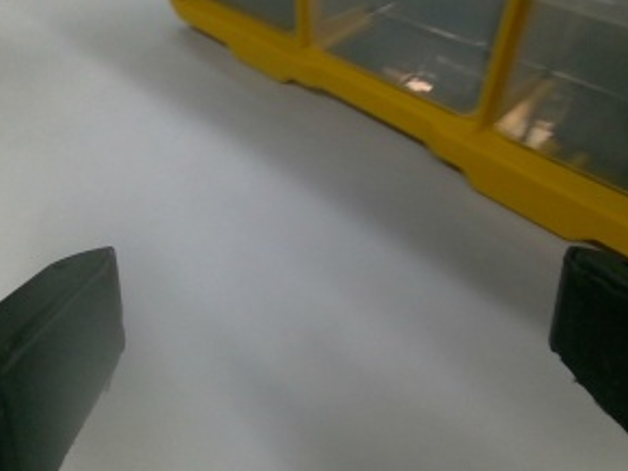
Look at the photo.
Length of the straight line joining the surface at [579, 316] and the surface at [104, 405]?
About 15.8 cm.

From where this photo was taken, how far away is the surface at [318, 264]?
About 21.0 cm.

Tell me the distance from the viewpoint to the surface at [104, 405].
About 17.0 cm.

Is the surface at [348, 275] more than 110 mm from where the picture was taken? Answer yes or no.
Yes.

